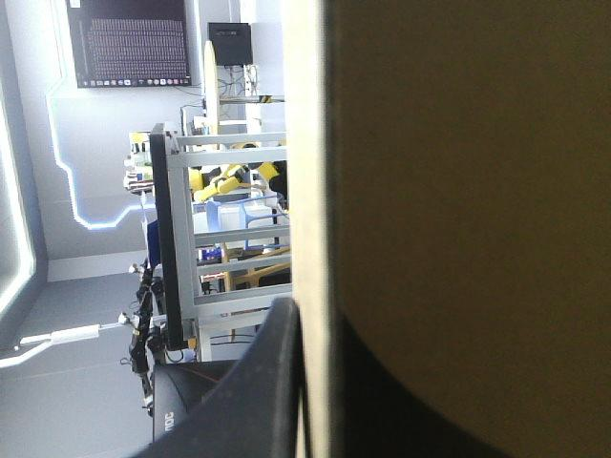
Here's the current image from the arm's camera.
Q: distance from camera to the spot at x=113, y=60 (m)?
A: Approx. 6.00 m
Q: i need the depth for the spot at x=92, y=240
Report lengths in m.
A: Approx. 6.64 m
Q: What distance is there between the spot at x=85, y=297 and the spot at x=92, y=240 (m)?
A: Approx. 0.87 m
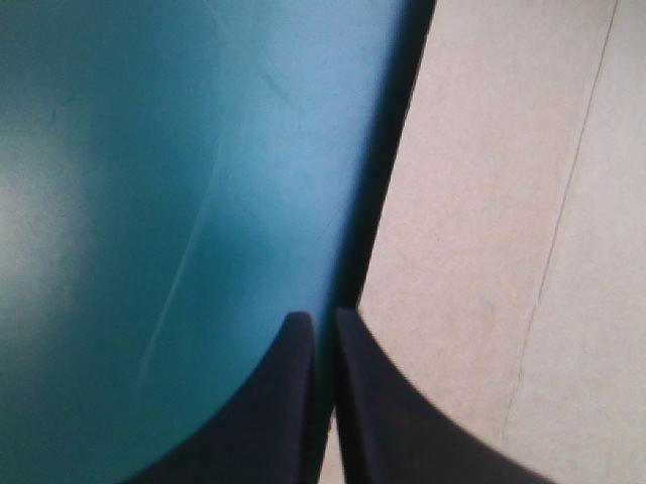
Q: distance from camera to the spot at x=533, y=191 (m)?
A: Approx. 0.25 m
Q: i need the depth for the spot at x=314, y=90
Report lengths in m.
A: Approx. 0.22 m
Q: What distance is there between the spot at x=440, y=340 and the spot at x=308, y=93 (m)?
A: Approx. 0.13 m
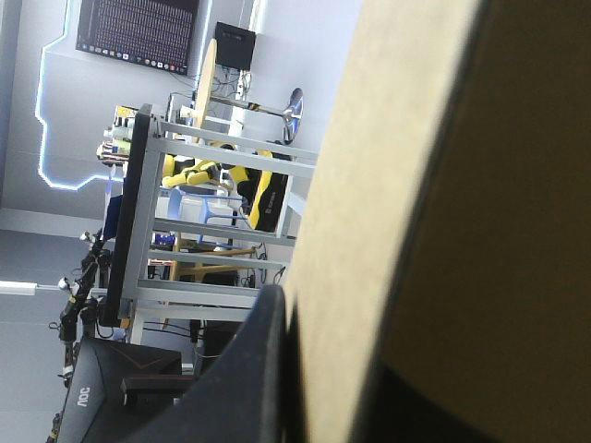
Q: distance from camera to the spot at x=211, y=241 (m)?
A: Approx. 4.77 m
Q: i need the depth for the spot at x=222, y=50
Report lengths in m.
A: Approx. 5.57 m
Q: What distance is there between the spot at x=121, y=126 and the spot at x=222, y=50 (m)?
A: Approx. 3.17 m
